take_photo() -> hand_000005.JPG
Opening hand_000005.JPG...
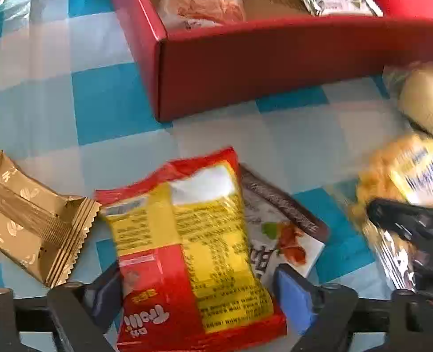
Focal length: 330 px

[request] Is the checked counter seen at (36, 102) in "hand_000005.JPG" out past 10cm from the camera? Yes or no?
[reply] yes
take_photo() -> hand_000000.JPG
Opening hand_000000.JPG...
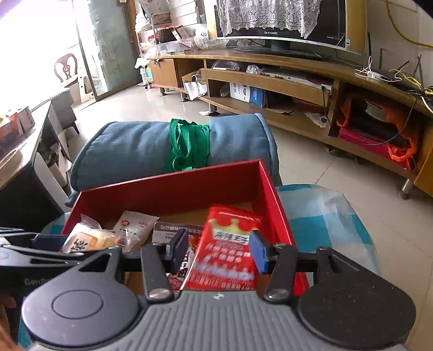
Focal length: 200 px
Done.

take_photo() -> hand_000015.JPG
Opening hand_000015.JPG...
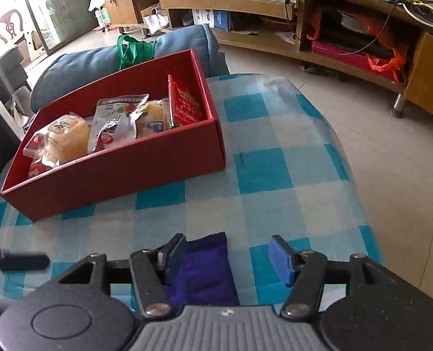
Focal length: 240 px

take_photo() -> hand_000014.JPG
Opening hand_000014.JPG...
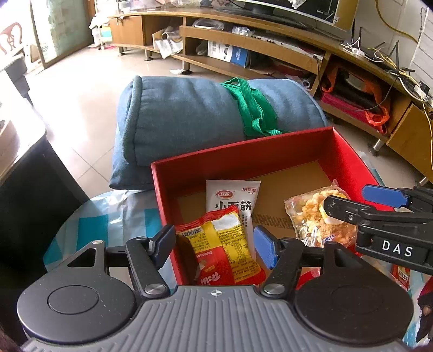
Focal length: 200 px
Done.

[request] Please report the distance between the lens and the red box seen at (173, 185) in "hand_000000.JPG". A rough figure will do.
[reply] Seen from the camera, the red box seen at (173, 185) in "hand_000000.JPG" lies at a depth of 27cm.
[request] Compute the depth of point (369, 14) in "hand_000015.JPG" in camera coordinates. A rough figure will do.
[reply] Point (369, 14) in "hand_000015.JPG" sits 50cm from the camera.
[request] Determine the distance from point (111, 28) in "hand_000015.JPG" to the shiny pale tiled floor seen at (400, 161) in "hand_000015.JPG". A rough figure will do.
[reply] The Euclidean distance from point (111, 28) in "hand_000015.JPG" to the shiny pale tiled floor seen at (400, 161) in "hand_000015.JPG" measures 244cm.
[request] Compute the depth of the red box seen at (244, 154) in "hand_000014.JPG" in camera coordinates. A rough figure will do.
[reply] The distance between the lens and the red box seen at (244, 154) in "hand_000014.JPG" is 26cm.
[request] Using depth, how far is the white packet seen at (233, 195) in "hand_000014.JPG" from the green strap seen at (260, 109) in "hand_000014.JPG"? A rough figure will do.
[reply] The segment joining the white packet seen at (233, 195) in "hand_000014.JPG" and the green strap seen at (260, 109) in "hand_000014.JPG" has a length of 15cm.
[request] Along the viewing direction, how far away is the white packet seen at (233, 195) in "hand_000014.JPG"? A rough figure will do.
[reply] The white packet seen at (233, 195) in "hand_000014.JPG" has a depth from the camera of 25cm.
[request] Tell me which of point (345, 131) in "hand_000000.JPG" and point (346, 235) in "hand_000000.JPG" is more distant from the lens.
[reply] Depth comparison of point (345, 131) in "hand_000000.JPG" and point (346, 235) in "hand_000000.JPG": the farther is point (345, 131) in "hand_000000.JPG".
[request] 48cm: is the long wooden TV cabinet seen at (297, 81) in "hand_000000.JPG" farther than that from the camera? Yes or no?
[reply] yes
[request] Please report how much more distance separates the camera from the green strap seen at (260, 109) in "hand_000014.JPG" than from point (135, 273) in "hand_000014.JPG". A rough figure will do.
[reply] The offset in depth of the green strap seen at (260, 109) in "hand_000014.JPG" relative to point (135, 273) in "hand_000014.JPG" is 24cm.
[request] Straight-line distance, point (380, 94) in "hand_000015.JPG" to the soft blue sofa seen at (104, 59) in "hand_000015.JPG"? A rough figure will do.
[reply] In the real scene, point (380, 94) in "hand_000015.JPG" and the soft blue sofa seen at (104, 59) in "hand_000015.JPG" are separated by 94cm, point to point.
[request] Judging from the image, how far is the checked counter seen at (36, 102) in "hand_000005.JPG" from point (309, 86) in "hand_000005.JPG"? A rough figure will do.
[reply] The actual distance between the checked counter seen at (36, 102) in "hand_000005.JPG" and point (309, 86) in "hand_000005.JPG" is close to 18cm.
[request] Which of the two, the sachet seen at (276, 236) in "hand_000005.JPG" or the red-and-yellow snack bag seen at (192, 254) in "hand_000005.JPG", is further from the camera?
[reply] Comparing how far the sachet seen at (276, 236) in "hand_000005.JPG" and the red-and-yellow snack bag seen at (192, 254) in "hand_000005.JPG" are from the camera, the farther is the sachet.
